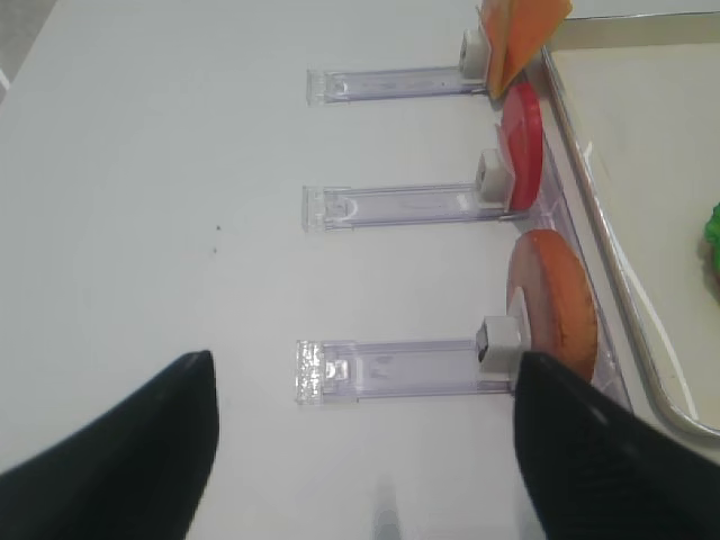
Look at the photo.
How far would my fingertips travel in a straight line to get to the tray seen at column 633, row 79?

44.2 centimetres.

